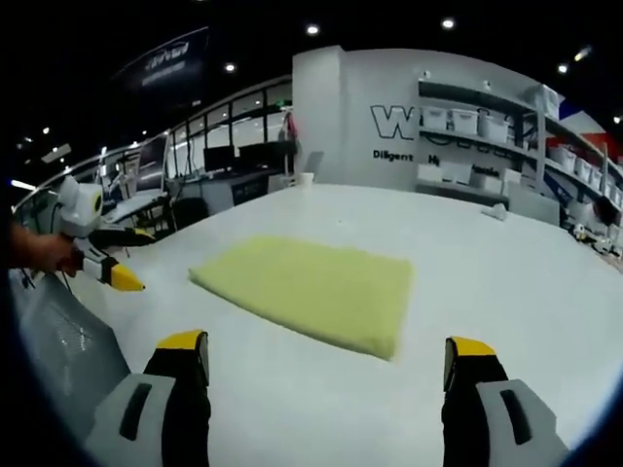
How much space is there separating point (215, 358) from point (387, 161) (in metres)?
2.761

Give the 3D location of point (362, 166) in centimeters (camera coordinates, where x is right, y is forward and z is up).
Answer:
(53.2, 262.7, 104.3)

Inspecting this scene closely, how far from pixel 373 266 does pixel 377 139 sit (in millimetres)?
2564

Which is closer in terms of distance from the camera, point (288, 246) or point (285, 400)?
point (285, 400)

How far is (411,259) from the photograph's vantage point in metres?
0.388

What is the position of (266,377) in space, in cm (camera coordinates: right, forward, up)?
(-5.9, 17.6, -13.9)

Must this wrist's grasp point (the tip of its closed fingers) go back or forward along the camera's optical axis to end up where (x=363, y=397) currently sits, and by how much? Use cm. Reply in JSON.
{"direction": "forward", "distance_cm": 2.7}

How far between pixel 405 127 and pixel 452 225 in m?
2.258

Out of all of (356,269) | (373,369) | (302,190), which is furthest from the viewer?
(302,190)

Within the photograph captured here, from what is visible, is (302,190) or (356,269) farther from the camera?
(302,190)

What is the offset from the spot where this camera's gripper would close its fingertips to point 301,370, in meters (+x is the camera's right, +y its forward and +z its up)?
(-0.034, 0.059, -0.078)

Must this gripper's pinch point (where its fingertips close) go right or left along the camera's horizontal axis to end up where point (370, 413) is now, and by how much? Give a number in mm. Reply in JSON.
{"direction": "right", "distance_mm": 32}

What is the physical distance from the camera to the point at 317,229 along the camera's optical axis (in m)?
0.540

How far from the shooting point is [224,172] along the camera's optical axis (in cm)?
248.4

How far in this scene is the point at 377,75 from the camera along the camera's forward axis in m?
2.004

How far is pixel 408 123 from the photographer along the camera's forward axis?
7.049 feet

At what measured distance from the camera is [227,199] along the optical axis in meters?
2.149

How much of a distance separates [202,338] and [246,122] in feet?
15.143

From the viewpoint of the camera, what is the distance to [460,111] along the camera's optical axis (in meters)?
1.366

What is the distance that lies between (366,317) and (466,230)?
1.629 feet

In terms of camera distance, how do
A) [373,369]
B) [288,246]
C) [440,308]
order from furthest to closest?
[288,246] → [440,308] → [373,369]

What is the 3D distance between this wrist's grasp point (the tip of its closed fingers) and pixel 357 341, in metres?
0.101

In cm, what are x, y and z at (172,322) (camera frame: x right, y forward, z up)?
(-22.5, 23.1, -11.8)

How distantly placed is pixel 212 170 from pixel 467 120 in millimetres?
3212

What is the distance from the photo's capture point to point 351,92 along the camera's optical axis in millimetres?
2237

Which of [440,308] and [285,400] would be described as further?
[440,308]

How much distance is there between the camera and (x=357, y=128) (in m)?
2.439
